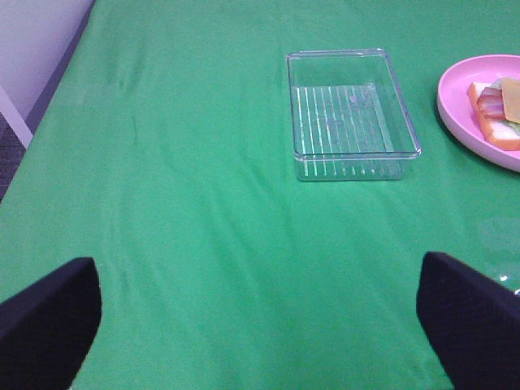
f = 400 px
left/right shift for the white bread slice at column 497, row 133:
Right by 11.0 in.
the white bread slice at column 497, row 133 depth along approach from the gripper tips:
13.7 in.
